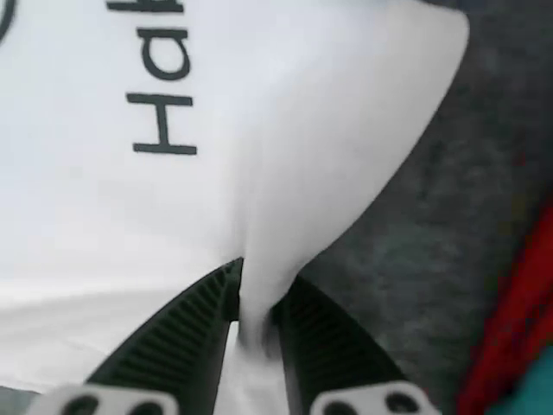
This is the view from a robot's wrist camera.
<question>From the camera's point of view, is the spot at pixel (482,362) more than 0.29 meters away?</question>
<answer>no</answer>
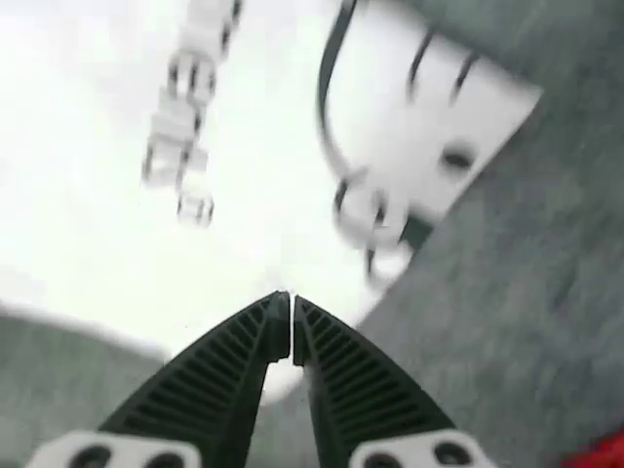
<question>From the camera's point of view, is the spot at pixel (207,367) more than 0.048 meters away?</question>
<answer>yes</answer>
